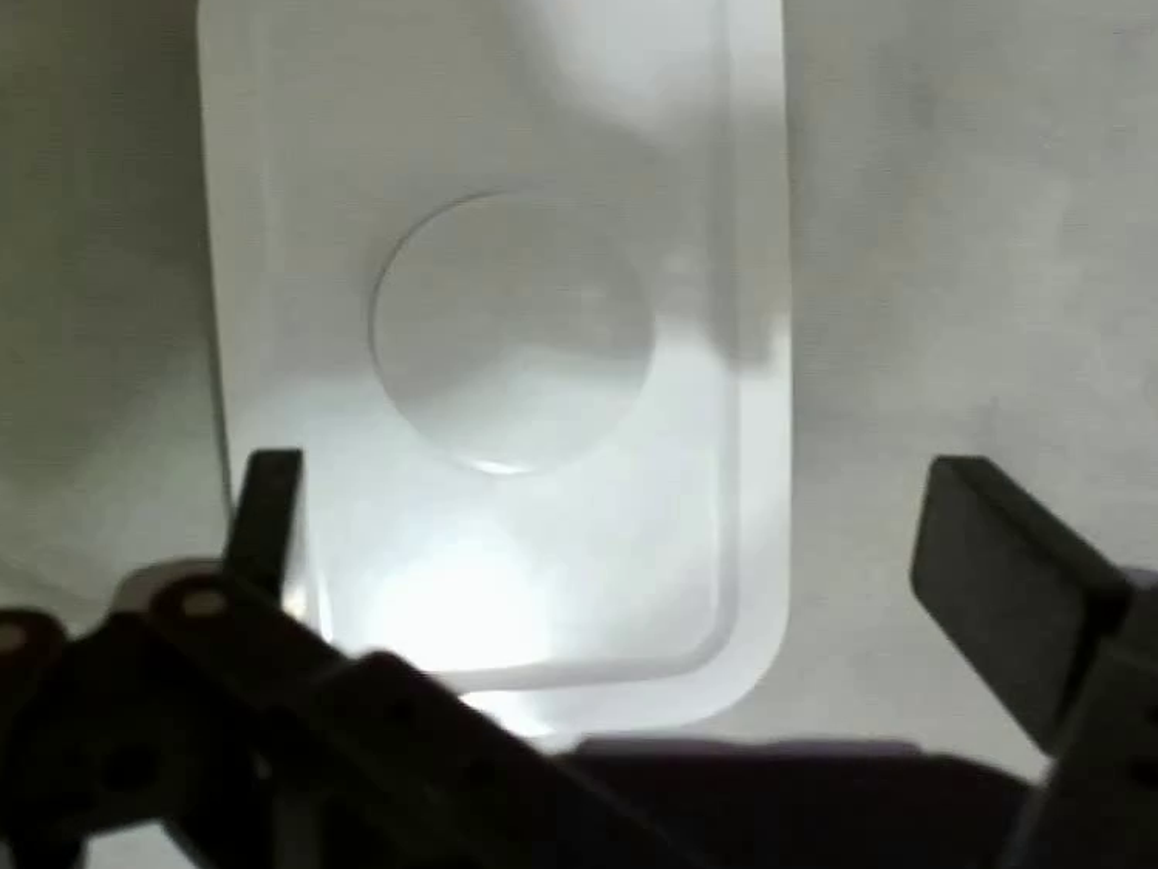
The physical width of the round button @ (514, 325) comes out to 6.1 cm.
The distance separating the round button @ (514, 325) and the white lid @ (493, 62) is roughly 5.5 cm.
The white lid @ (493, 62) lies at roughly 23.5 cm from the camera.
